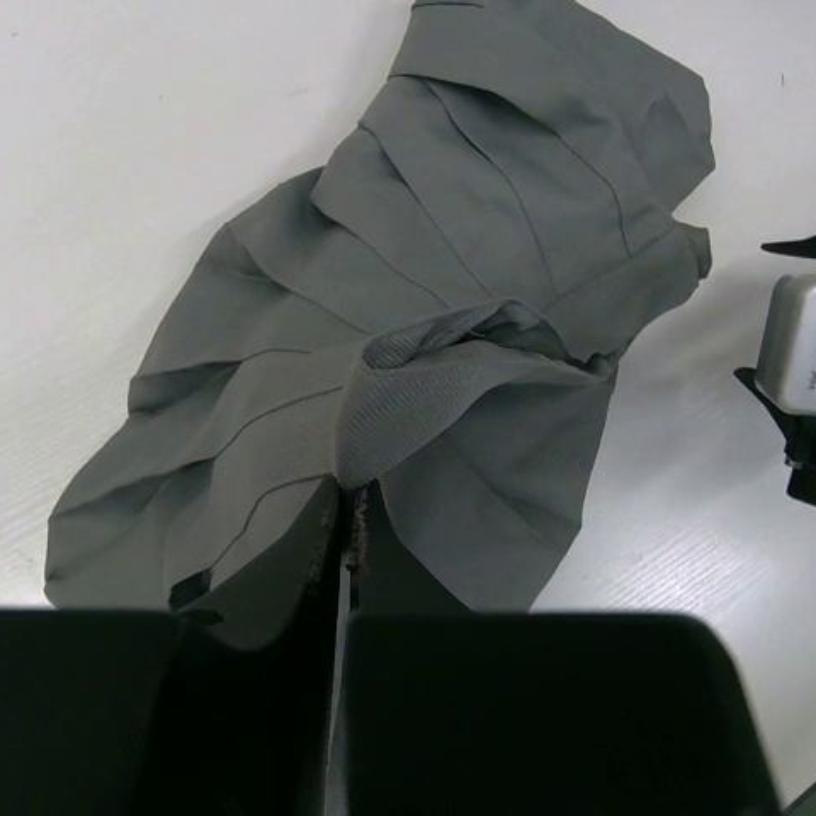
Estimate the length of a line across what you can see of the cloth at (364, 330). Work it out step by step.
Actual size ≈ 23.3 cm
Endpoints: (212, 243), (592, 462)
Apparent size = √((592 − 212)² + (462 − 243)²) = 439 px
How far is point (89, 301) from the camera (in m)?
0.354
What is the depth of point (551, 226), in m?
0.346
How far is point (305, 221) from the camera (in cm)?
35.4
